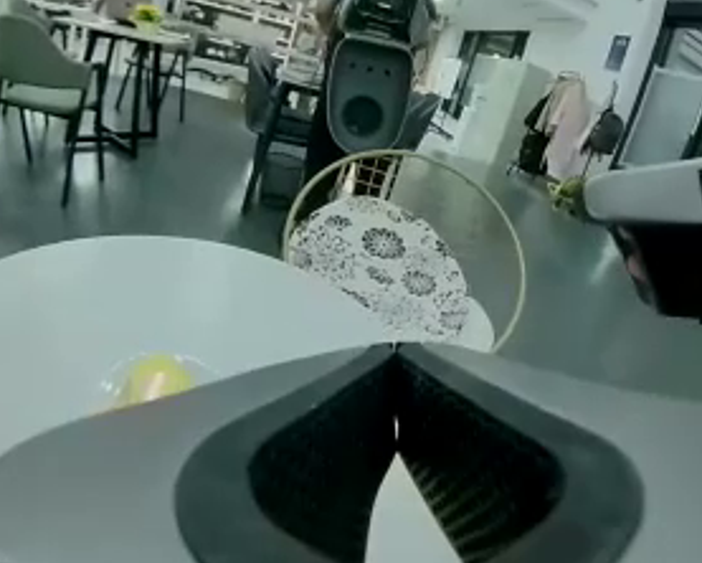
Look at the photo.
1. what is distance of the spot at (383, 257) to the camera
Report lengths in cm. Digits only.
89.5
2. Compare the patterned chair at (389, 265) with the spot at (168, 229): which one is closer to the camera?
patterned chair at (389, 265)
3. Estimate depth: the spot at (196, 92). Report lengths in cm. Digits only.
370.8
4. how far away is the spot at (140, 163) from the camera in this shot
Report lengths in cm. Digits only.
209.7
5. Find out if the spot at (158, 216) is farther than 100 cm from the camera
Yes.
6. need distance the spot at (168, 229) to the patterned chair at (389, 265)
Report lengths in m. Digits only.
1.258
